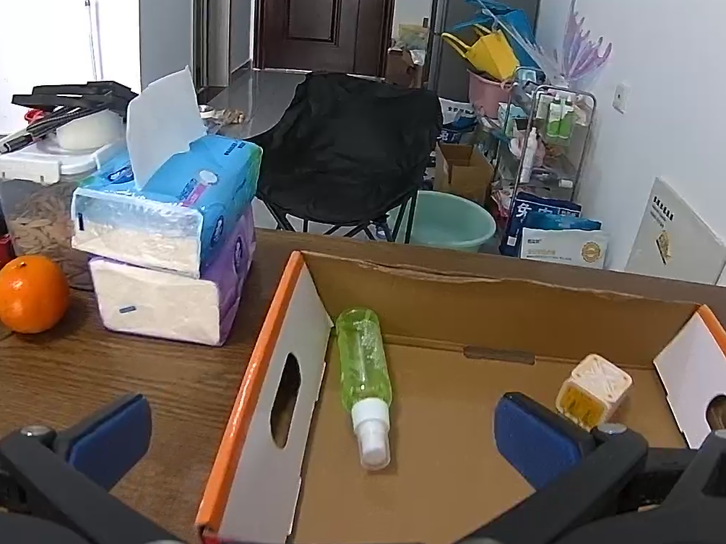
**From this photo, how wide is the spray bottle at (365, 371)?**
Around 3 cm across.

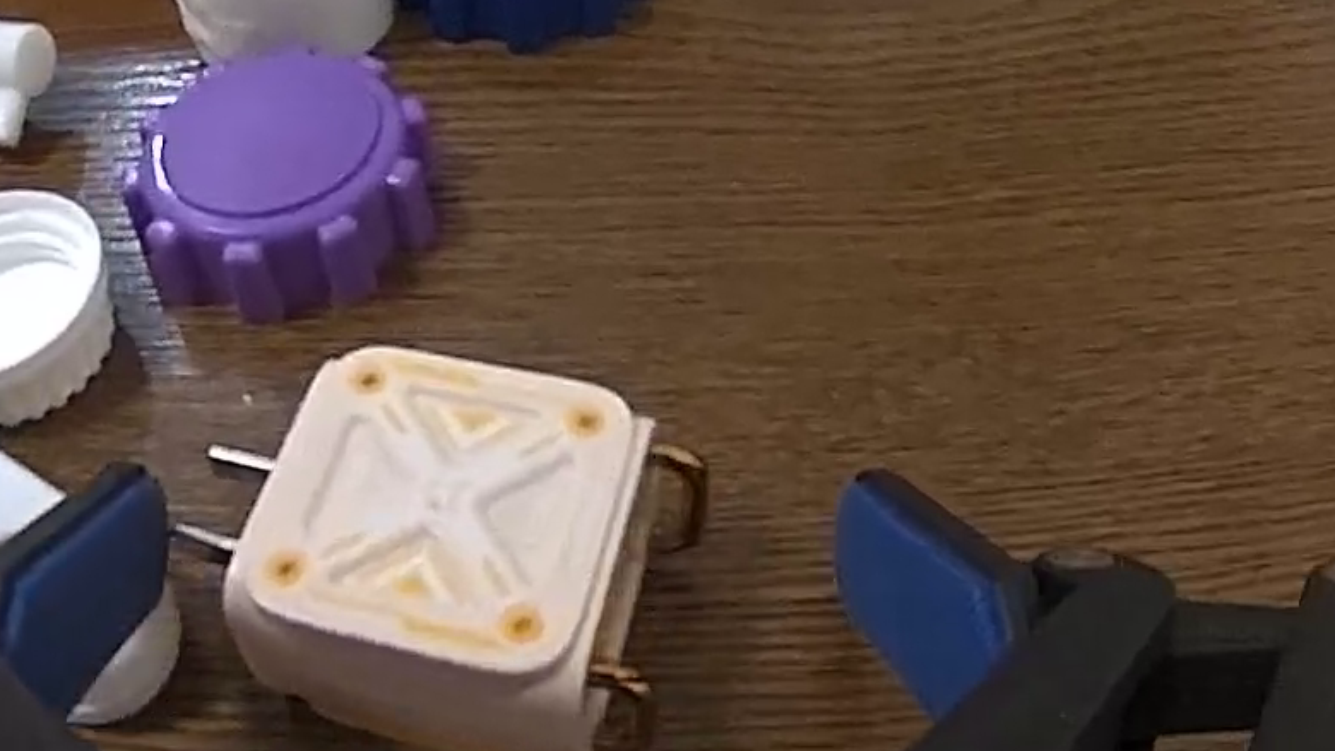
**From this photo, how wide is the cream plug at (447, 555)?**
Around 5 cm across.

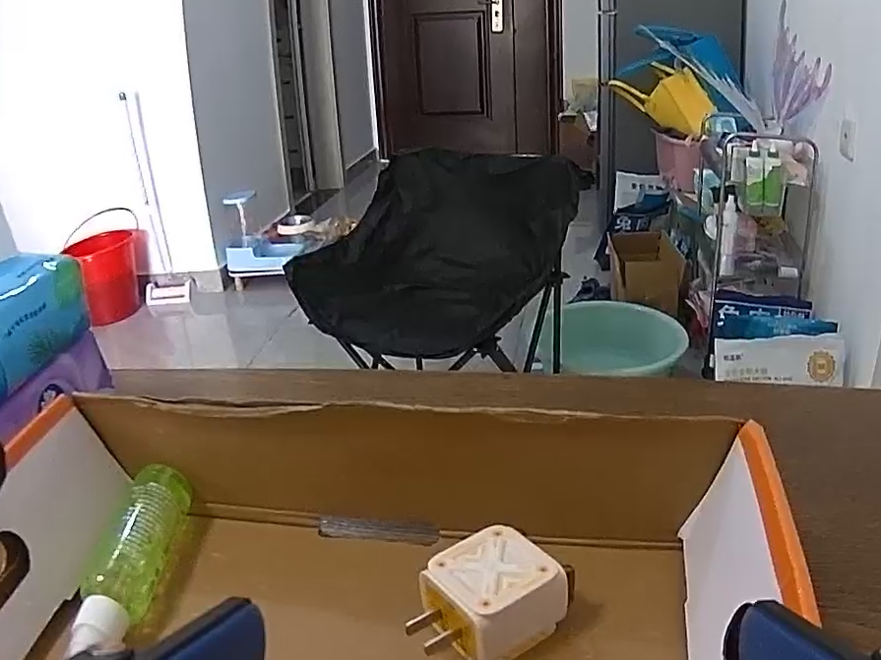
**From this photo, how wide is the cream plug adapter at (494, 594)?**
Around 5 cm across.

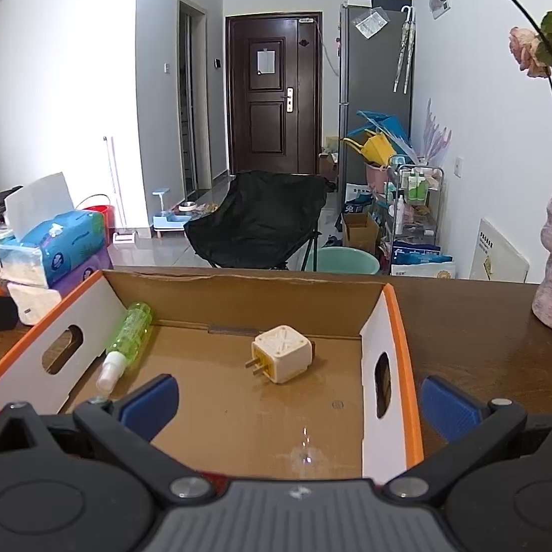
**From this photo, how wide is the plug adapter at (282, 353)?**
Around 5 cm across.

